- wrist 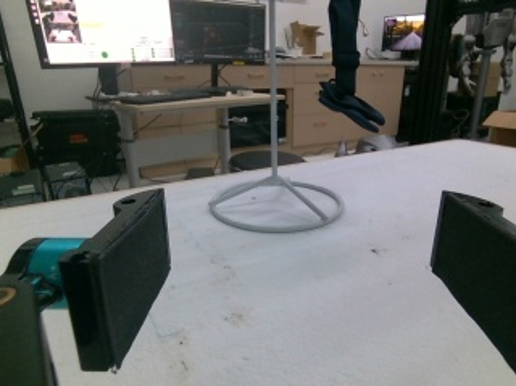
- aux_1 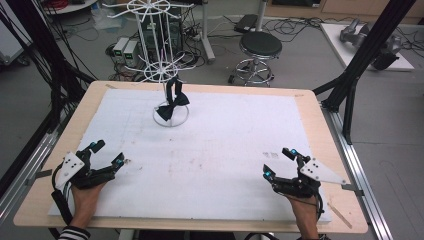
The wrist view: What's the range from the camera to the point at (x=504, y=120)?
1632 millimeters

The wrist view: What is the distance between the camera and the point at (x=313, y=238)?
297 millimeters

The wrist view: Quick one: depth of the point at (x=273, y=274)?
240 millimeters

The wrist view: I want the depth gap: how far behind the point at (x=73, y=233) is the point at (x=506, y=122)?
1305 millimeters

